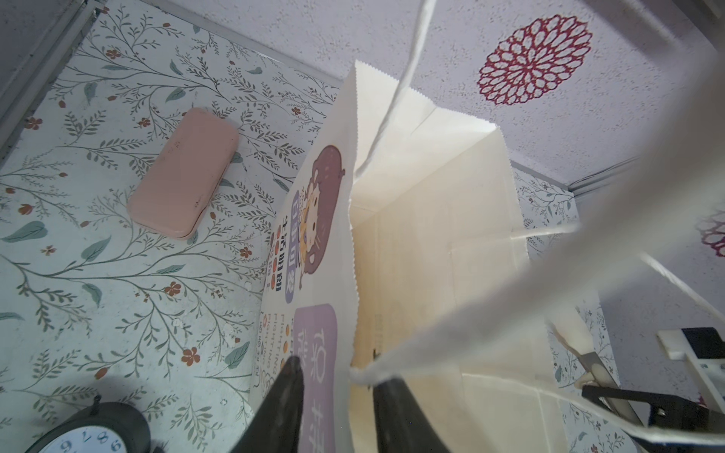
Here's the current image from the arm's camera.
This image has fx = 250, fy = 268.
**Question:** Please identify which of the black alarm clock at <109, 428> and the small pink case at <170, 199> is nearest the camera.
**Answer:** the black alarm clock

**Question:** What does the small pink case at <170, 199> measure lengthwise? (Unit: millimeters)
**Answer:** ~162 millimeters

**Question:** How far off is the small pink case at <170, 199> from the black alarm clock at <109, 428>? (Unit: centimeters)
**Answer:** ~21.3 centimeters

